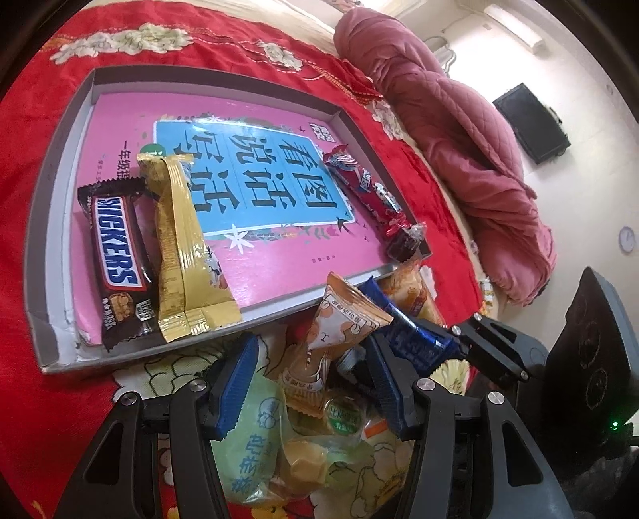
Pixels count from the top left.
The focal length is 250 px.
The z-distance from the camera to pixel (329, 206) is 21.4 cm.
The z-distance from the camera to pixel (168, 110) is 14.6 cm.
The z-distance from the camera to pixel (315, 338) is 11.3 cm.
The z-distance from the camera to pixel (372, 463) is 13.1 cm.
